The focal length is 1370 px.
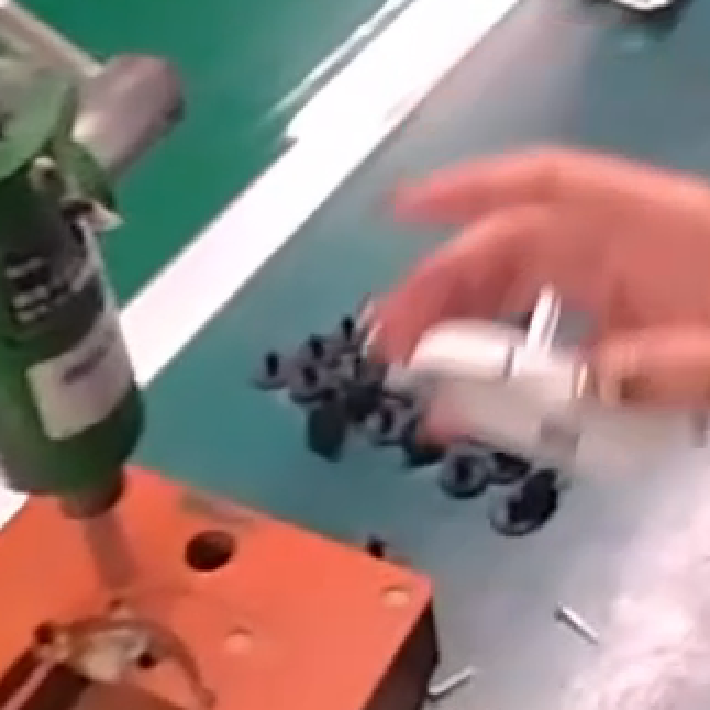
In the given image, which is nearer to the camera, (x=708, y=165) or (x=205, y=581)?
(x=205, y=581)

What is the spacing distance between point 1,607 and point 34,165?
0.675 feet

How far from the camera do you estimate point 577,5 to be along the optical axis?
813mm

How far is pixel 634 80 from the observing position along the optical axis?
749 mm

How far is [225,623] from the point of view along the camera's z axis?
44.7 cm

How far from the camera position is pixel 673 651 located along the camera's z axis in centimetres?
49.4

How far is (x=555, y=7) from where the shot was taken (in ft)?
2.699

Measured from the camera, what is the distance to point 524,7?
2.736ft

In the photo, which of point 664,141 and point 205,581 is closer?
point 205,581

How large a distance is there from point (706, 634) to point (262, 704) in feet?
0.567

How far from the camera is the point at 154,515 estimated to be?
19.11 inches

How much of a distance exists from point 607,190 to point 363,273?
0.310m

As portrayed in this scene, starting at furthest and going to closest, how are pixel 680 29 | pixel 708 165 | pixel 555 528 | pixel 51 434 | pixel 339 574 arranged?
pixel 680 29 → pixel 708 165 → pixel 555 528 → pixel 339 574 → pixel 51 434

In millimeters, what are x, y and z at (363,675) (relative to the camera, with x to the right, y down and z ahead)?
(3, 98, 430)

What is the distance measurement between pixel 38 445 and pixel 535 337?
5.00 inches

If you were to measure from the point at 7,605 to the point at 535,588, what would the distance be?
0.626 feet

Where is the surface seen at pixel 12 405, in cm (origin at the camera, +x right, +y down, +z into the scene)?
(-8.2, 1.2, 34.0)

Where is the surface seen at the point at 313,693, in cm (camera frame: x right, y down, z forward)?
(-1.2, 10.3, 42.8)

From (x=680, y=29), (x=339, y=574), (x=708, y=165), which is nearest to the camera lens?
(x=339, y=574)

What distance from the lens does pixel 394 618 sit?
0.442m

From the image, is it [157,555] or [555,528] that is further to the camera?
[555,528]

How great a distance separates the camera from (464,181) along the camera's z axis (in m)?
0.356

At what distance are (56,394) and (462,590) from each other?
229mm
